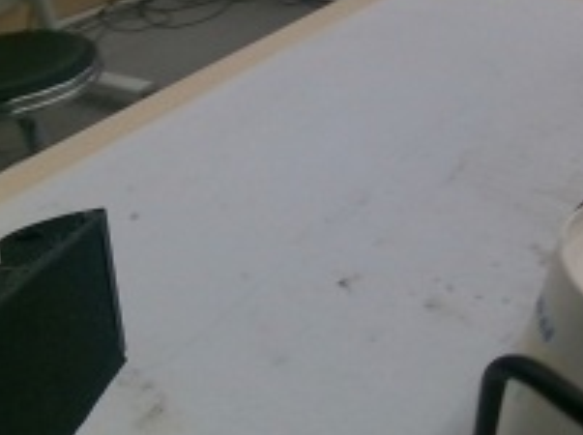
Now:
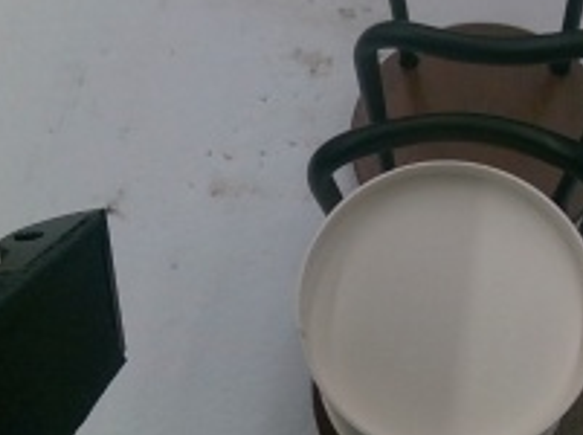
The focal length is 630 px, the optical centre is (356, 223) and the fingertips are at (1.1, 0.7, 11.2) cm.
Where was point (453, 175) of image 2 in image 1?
out of view
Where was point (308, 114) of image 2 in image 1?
[527, 287]
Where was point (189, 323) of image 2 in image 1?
[364, 383]
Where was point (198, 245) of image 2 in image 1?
[398, 333]
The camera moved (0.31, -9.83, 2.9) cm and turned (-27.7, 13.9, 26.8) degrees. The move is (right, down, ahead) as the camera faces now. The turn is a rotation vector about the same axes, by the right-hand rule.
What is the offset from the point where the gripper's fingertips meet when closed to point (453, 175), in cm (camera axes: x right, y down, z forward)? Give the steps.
In image 1: out of view, so can't triangulate
Depth ≈ 12.0 cm
Right of the camera = (x − centre x) × depth ÷ focal length = (453 − 356) × 12.0 ÷ 630 = 1.8 cm
Down from the camera = (y − centre y) × depth ÷ focal length = (175 − 223) × 12.0 ÷ 630 = -0.9 cm
Offset = (right, down, depth) − fingertips = (1.8, -0.9, 12.0) − (1.1, 0.7, 11.2) = (0.7, -1.6, 0.8) cm
If I closed now, would that point be between the fingertips? maybe
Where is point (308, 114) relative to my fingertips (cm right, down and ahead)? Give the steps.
In image 1: (527, 287)
Lens distortion: small
With the camera's turn undone = (527, 287) rotated by (27.7, -13.9, -26.8) degrees = (317, -72)
Shift in y = -72 − 114 = -186 px
Pixels from centre = -72 − 223 = -295 px
Depth = (focal length × move down − pixels from centre × move ahead) ÷ shift = (630 × (-9.83) − (-295) × 2.9) ÷ (-186) = (-6192.9 − (-855.5)) ÷ (-186) = -5337.4 ÷ (-186) = 28.7 cm
Right of the camera = (x − centre x) × depth ÷ focal length = (308 − 356) × 28.7 ÷ 630 = -2.2 cm
Down from the camera = (y − centre y) × depth ÷ focal length = (114 − 223) × 28.7 ÷ 630 = -5.0 cm
Offset = (right, down, depth) − fingertips = (-2.2, -5.0, 28.7) − (1.1, 0.7, 11.2) = (-3.3, -5.7, 17.5) cm
If I closed now, would that point be between the fingertips? no
